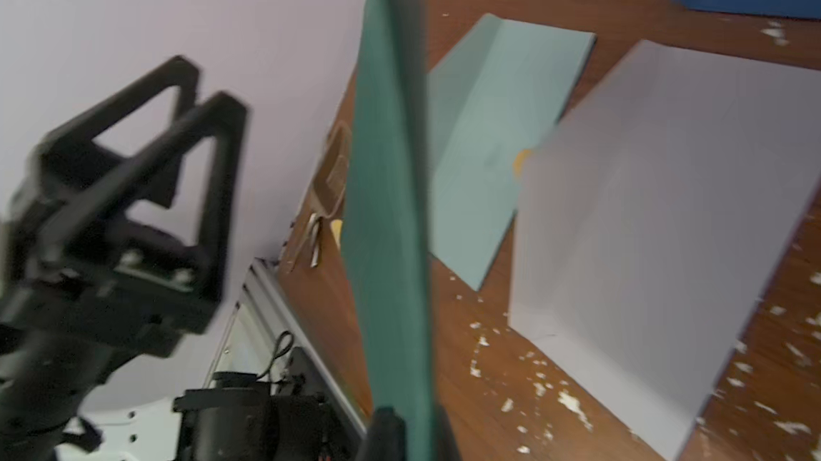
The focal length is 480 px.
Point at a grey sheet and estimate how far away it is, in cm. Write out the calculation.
Pixel: (672, 179)
Opposite edges: (537, 150), (773, 272)
Span in the image = sqrt((773 - 537)^2 + (272 - 150)^2) = 266 px
Physical span ≈ 18.7 cm
Depth = focal length * physical span / span in the image = 480 * 18.7 / 266 = 33.7 cm
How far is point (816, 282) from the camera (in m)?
0.26
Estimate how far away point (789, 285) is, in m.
0.27
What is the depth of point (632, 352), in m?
0.32
